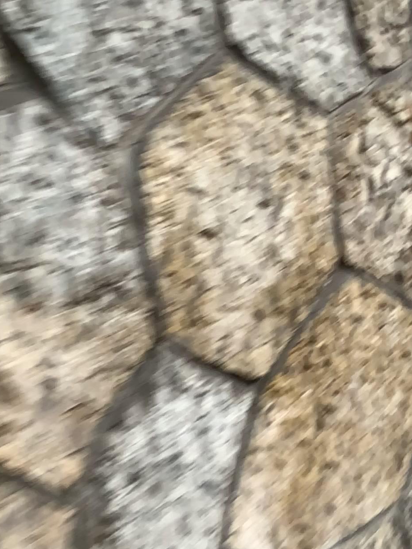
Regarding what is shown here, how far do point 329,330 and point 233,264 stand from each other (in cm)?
25

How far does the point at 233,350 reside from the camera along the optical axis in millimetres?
968

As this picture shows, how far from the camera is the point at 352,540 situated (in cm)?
120

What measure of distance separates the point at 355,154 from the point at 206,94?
332mm

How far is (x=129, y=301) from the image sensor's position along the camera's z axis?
0.85 m

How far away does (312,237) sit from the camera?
1.07 metres

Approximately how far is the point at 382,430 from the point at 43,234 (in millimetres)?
755

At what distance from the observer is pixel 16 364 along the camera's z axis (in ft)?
2.47

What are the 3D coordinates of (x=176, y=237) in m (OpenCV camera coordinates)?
(-0.04, -0.05, 0.89)

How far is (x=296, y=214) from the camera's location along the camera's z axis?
1040 mm

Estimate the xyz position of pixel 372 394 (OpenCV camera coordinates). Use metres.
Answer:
(0.29, 0.21, 1.21)

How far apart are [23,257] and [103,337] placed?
143 millimetres

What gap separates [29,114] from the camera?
2.47ft

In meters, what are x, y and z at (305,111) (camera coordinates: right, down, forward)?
(0.15, -0.24, 1.05)

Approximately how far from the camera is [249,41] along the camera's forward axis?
0.96 meters

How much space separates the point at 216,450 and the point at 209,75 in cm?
50

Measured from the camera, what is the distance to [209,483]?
95 cm
